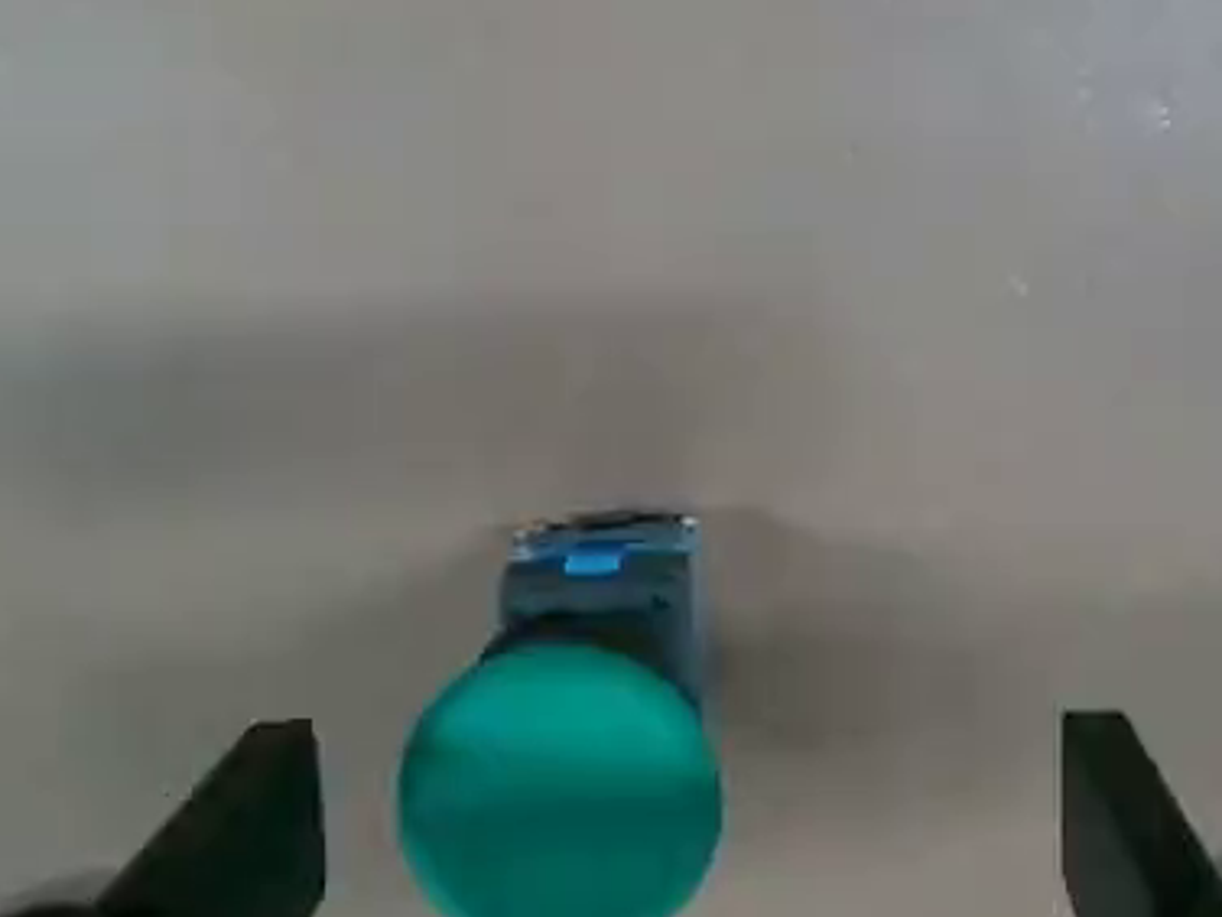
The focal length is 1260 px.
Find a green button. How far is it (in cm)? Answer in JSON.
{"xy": [560, 778], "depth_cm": 15.1}
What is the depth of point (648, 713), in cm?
15.1
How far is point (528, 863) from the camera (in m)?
0.151
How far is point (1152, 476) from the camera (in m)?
0.222
